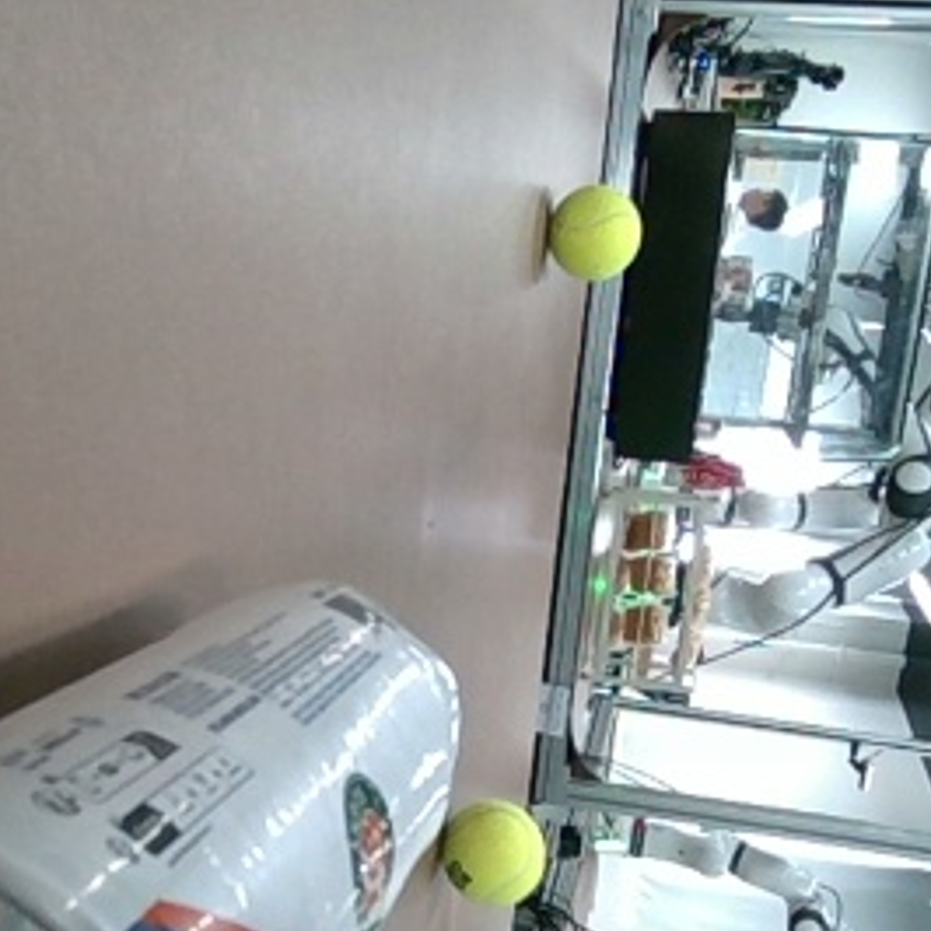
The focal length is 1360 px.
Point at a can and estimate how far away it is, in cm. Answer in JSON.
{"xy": [145, 873], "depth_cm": 16.4}
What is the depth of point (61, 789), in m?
0.171
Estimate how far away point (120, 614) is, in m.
0.295
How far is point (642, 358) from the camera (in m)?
1.918
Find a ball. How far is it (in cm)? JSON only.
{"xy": [596, 229], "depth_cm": 95.5}
